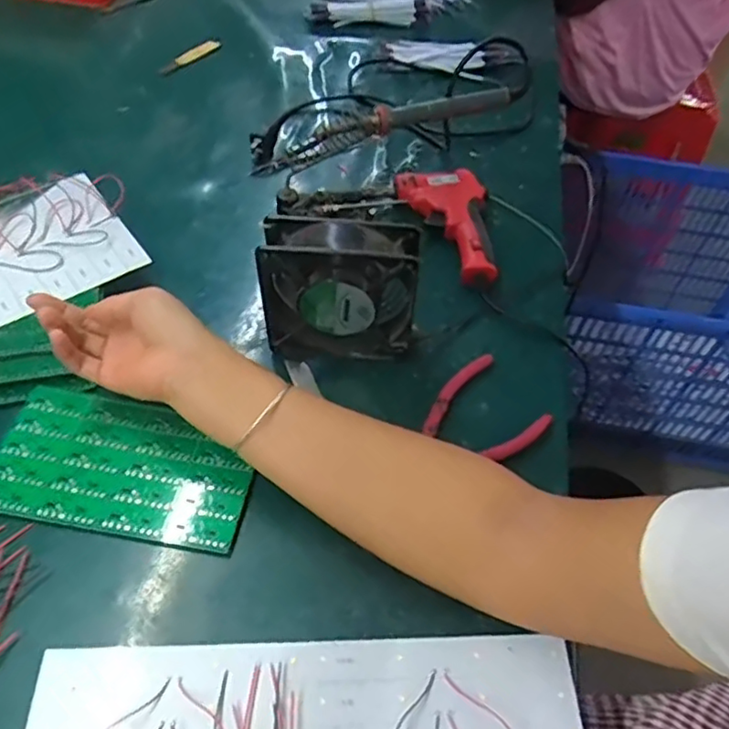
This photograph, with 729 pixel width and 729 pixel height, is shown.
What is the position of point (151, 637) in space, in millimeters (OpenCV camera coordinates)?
(-136, 174, 395)

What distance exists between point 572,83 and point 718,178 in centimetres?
35.7

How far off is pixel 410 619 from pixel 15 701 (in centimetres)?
24.4

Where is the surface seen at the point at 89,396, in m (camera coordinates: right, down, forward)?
(-0.220, 0.026, 0.494)

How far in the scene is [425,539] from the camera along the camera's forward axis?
1.249ft

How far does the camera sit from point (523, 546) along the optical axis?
350mm

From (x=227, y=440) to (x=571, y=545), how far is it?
0.225 m

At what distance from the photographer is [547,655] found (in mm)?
387

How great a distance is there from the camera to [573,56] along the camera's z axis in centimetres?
127.6

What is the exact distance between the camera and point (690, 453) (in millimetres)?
1241

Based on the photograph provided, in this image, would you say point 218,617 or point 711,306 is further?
point 711,306

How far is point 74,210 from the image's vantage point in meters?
0.590

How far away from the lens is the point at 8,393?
19.46 inches

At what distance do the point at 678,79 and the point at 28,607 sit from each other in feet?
4.639

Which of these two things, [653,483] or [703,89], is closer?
[653,483]

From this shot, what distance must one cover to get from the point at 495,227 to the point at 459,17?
0.469m

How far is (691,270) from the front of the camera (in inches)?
57.45

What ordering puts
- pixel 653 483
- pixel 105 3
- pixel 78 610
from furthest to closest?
pixel 653 483
pixel 105 3
pixel 78 610

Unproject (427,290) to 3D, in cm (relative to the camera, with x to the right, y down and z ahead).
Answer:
(6.0, -7.1, 58.9)

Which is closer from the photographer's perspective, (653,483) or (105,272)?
(105,272)

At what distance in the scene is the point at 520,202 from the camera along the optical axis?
0.701 metres

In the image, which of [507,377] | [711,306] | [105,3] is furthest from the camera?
[711,306]

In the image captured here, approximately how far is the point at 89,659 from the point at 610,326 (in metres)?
0.898
